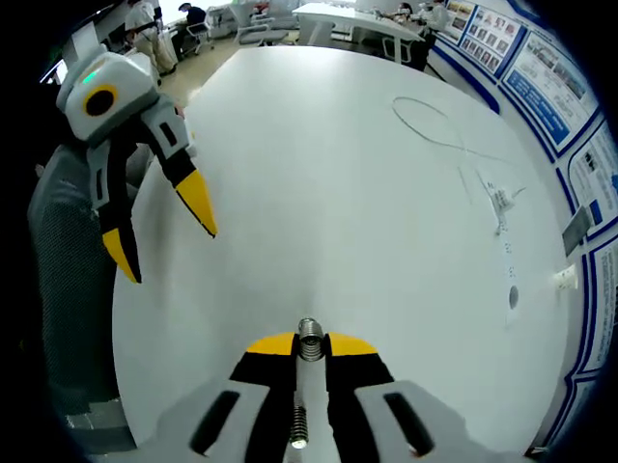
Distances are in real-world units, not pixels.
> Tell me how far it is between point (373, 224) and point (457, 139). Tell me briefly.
Just about 30.7 cm.
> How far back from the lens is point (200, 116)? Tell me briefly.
Depth: 26.2 cm.
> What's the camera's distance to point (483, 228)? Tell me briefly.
The camera is 23.5 cm from point (483, 228).
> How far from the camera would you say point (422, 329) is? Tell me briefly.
It's about 18.2 cm away.
